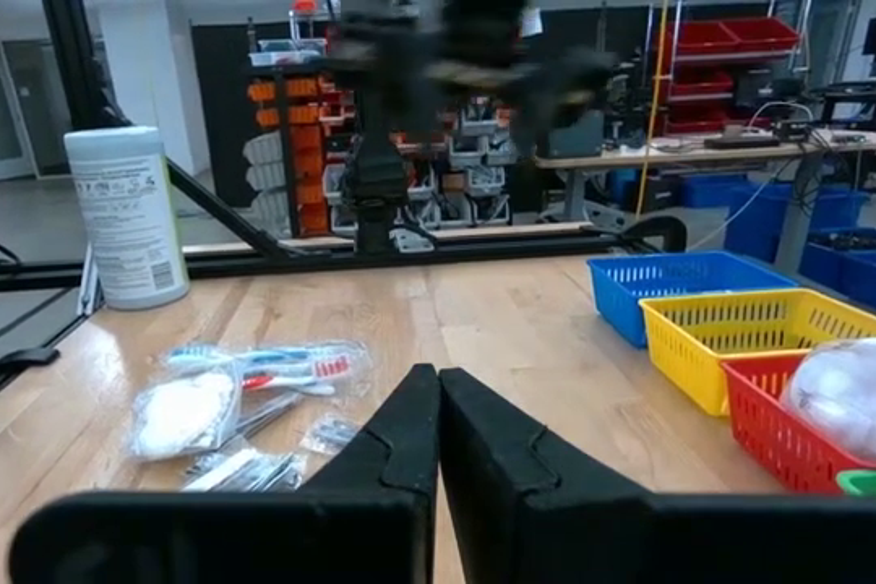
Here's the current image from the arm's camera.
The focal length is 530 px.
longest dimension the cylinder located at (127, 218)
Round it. 21 centimetres
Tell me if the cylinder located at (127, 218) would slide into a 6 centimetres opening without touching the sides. no
